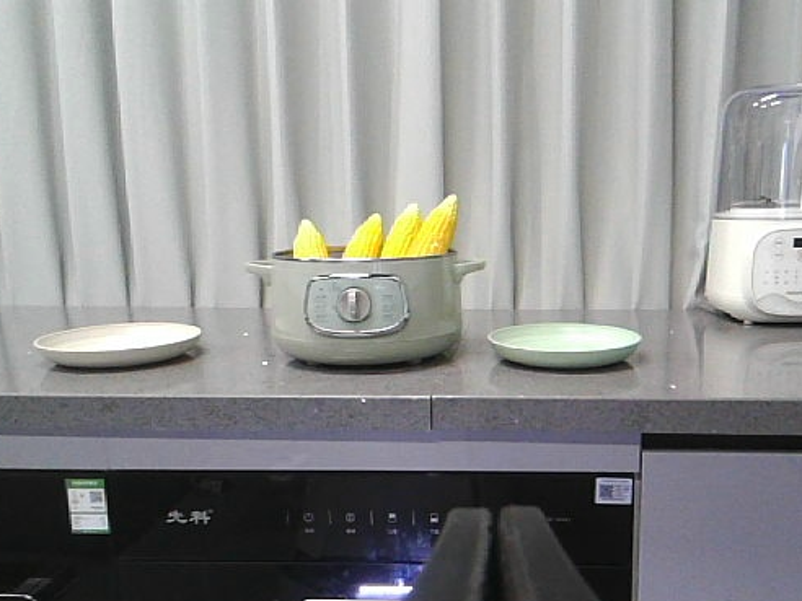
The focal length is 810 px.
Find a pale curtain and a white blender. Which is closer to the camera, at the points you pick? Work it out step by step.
Pale curtain: pixel (141, 147), depth ≈ 147.3 cm
White blender: pixel (778, 214), depth ≈ 127.2 cm
Comparison: 127.2 < 147.3
Answer: white blender
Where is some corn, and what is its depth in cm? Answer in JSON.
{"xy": [405, 232], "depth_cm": 111.6}
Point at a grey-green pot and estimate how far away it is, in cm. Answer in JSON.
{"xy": [364, 311], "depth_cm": 94.2}
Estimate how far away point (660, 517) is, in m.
0.904
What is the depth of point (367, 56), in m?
1.422
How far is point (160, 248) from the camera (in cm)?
151.2
